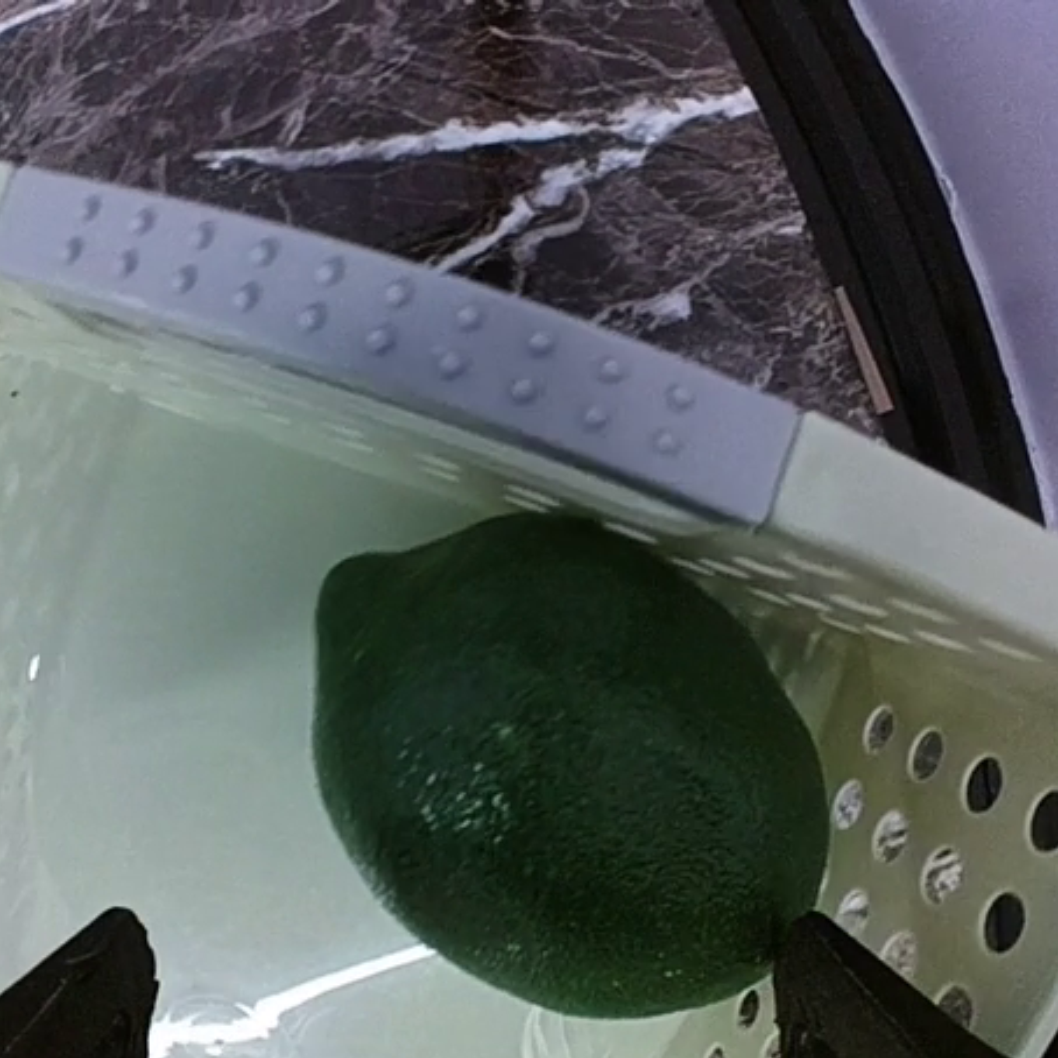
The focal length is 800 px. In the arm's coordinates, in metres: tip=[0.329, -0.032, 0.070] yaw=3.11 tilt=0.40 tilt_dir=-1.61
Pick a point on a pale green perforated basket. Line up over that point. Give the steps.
Pale green perforated basket: pixel (73, 429)
Spot straight below the gripper: (466, 949)
Offset right in the picture ~ -0.078 m
Offset up in the picture ~ 0.077 m
Picture right, in the arm's axes = (cos(yaw), sin(yaw)) = (cos(3.11), sin(3.11)) = (-1.000, 0.032)
Picture up, in the arm's axes = (-sin(yaw), cos(yaw)) = (-0.032, -1.000)
Move = offset right * picture right + offset up * picture up = -0.078 * (-1.000, 0.032) + 0.077 * (-0.032, -1.000) = (0.076, -0.079) m
Goal = tip + move = (0.329, -0.032) + (0.076, -0.079) = (0.405, -0.111) m
Length of the move = sqrt(0.076**2 + (-0.079)**2) = 0.110 m
Lined up before moving (within 0.02 m)? 0.110 >= 0.02, so no
